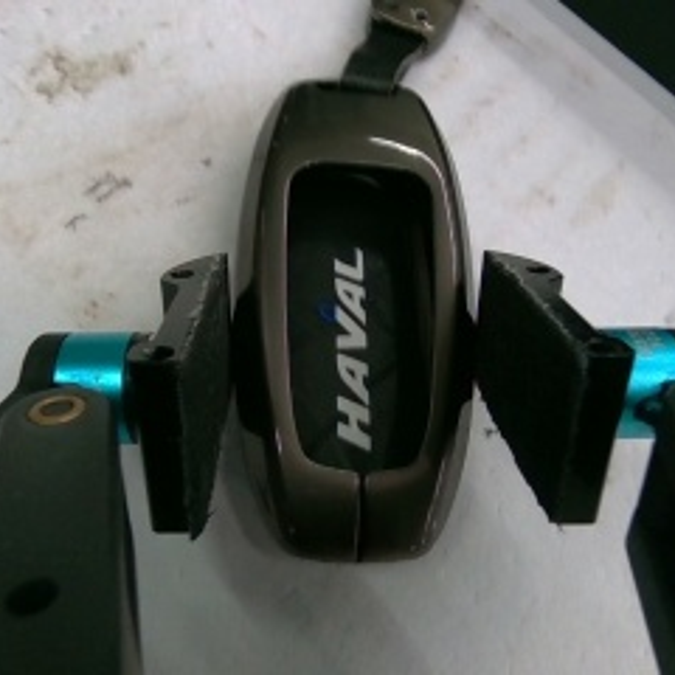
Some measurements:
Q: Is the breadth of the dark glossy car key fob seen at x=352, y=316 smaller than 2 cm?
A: no
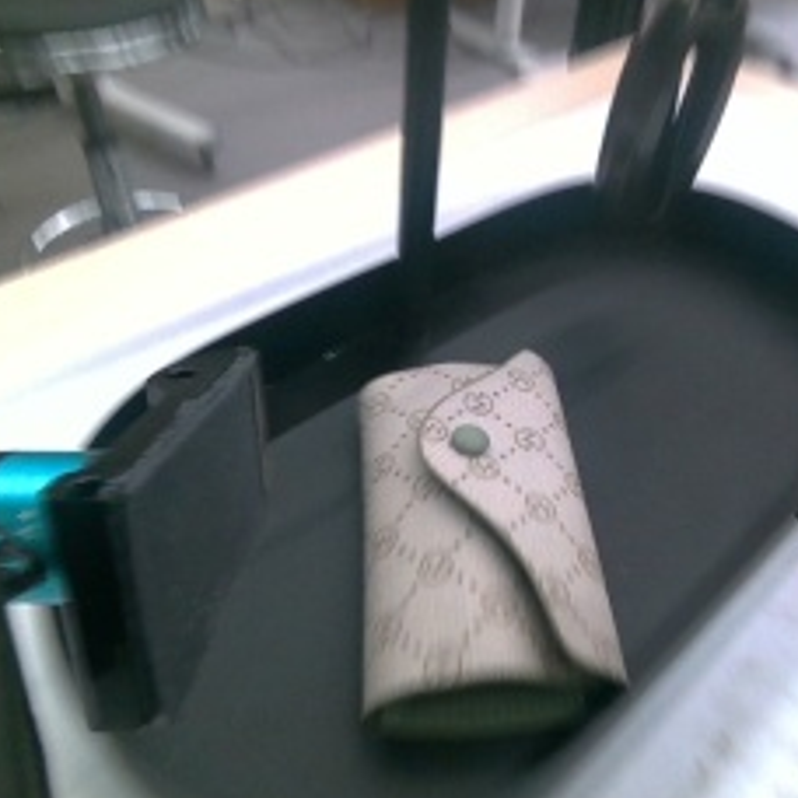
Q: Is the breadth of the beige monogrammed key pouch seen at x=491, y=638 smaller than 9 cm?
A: yes
